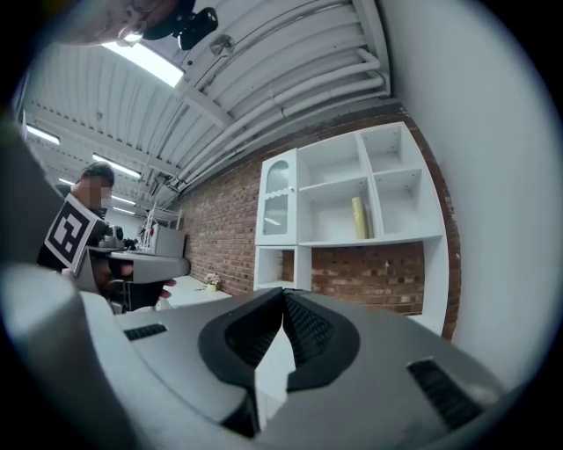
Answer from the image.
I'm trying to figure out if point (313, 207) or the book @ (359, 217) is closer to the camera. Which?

The book @ (359, 217)

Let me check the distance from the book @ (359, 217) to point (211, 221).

188.7 centimetres

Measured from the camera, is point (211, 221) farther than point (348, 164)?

Yes

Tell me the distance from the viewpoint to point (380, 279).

69.0 centimetres

